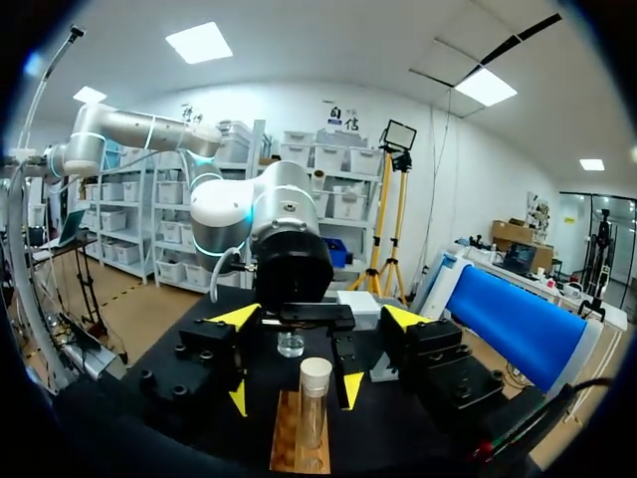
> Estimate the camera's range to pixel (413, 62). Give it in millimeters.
1433 mm or so.
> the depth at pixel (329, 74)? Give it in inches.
Somewhere near 76.9 in.
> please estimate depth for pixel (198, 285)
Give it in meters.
The camera is 1.900 m from pixel (198, 285).
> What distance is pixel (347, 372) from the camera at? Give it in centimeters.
16.3 cm, roughly.
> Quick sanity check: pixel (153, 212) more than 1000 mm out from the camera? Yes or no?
yes
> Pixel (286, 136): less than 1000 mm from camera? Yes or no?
no
